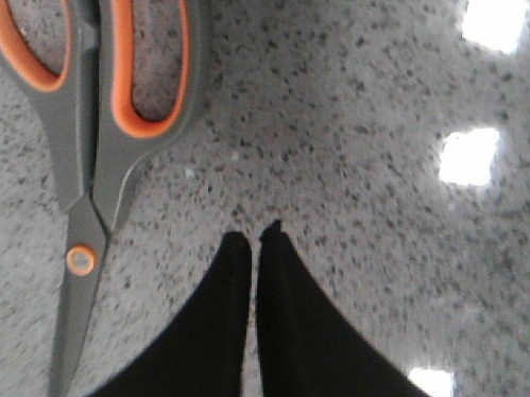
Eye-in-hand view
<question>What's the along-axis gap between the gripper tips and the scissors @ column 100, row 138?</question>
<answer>6.2 cm more.</answer>
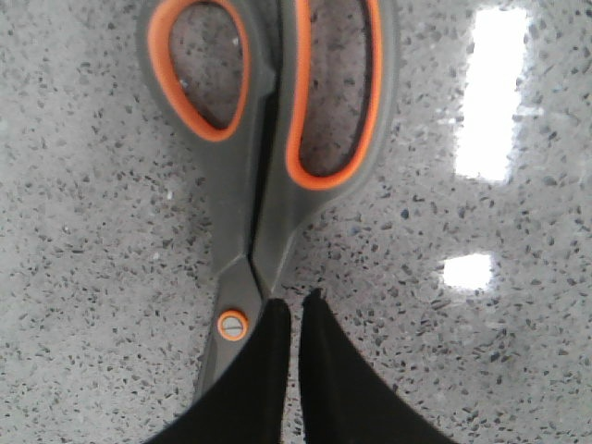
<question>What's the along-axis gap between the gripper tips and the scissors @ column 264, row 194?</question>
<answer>3.7 cm more.</answer>
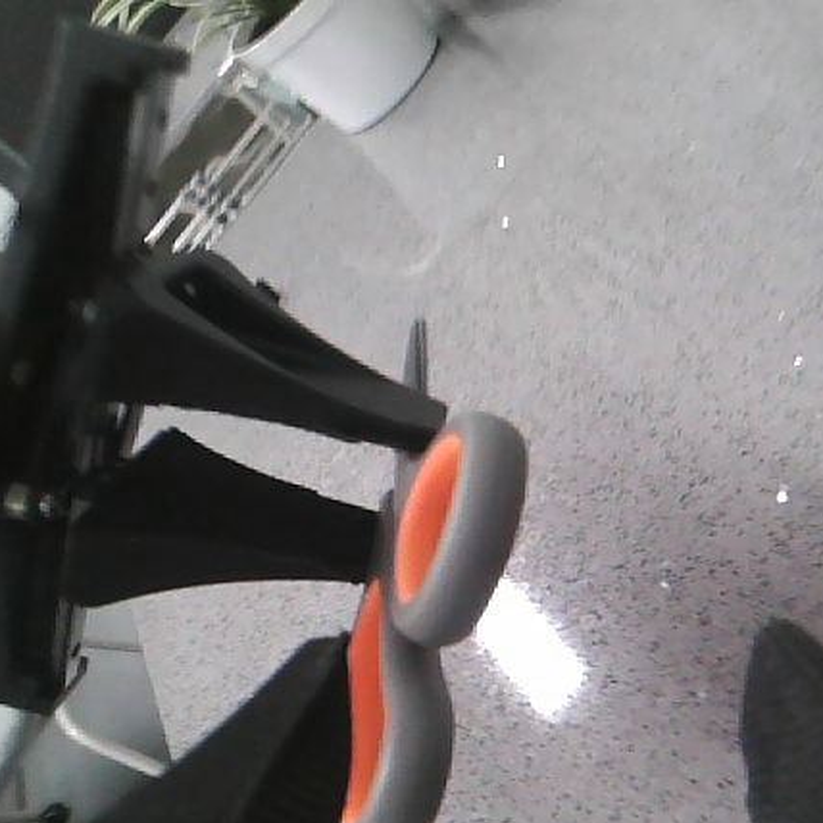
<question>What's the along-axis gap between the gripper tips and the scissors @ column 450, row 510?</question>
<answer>3.7 cm more.</answer>
